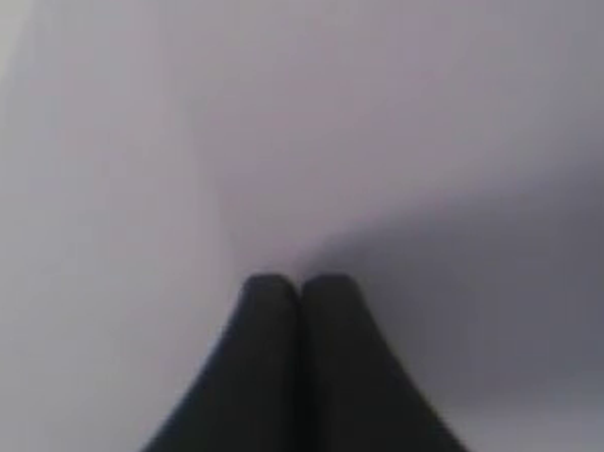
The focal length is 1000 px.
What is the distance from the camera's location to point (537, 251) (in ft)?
0.40

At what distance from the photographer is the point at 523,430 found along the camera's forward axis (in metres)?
0.13

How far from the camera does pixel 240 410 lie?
8.8 cm

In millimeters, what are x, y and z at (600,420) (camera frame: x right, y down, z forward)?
(36, 23, 127)

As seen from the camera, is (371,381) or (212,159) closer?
(371,381)

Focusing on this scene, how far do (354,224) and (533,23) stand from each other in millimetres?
32

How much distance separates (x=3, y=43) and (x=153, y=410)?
0.05 meters

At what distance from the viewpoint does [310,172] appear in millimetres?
119

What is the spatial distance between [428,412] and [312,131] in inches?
1.58

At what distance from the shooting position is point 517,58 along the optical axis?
115mm

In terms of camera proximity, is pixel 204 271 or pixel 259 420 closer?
pixel 259 420

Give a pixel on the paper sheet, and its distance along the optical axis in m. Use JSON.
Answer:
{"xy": [493, 7], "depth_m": 0.114}

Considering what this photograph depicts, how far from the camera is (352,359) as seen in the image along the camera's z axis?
0.318 ft

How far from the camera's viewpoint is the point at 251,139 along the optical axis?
4.66 inches

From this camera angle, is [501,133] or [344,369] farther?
[501,133]

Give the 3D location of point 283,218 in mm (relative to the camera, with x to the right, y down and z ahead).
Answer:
(-2, -1, 121)

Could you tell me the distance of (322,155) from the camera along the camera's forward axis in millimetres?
119
